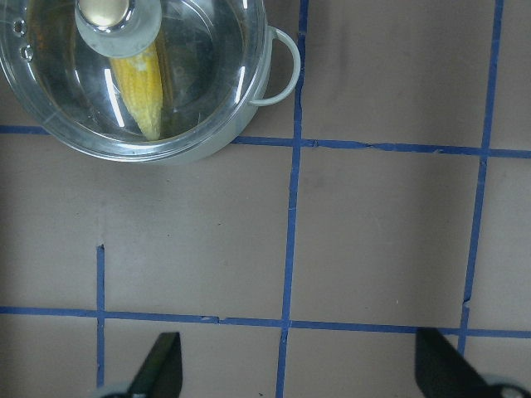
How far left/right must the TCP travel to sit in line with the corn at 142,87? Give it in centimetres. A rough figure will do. left: 14
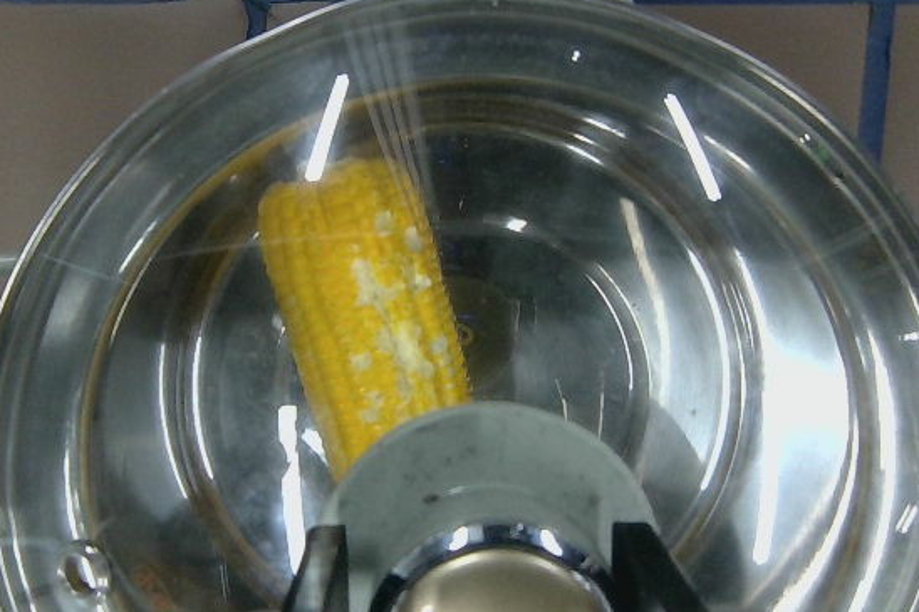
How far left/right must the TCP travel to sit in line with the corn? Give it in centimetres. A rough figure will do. left: 3
